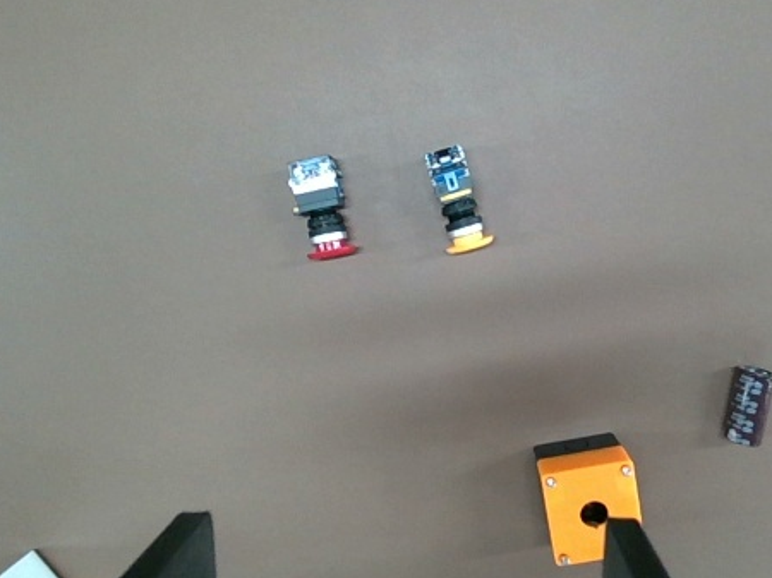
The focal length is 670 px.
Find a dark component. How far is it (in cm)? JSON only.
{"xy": [753, 383], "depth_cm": 54.0}
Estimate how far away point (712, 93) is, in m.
0.528
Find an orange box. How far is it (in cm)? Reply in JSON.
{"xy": [585, 474], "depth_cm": 51.5}
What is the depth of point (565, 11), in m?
0.519
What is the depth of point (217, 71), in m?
0.526
